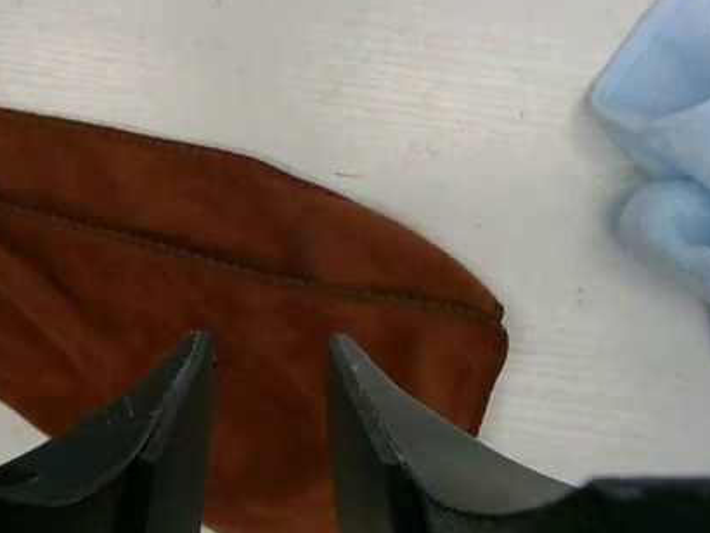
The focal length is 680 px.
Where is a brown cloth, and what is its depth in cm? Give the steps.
Position in the image: (49, 250)
Opposite edges: (12, 405), (164, 141)
Span in pixels = √((164 - 12)² + (405 - 141)²) = 305 px
Real span ≈ 12.6 cm
Depth = focal length · real span / span in pixels = 680 · 12.6 / 305 = 28.1 cm
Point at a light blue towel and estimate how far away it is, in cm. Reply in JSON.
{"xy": [697, 111], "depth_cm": 19.7}
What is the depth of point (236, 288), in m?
0.256
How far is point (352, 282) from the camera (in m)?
0.256
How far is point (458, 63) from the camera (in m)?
0.246
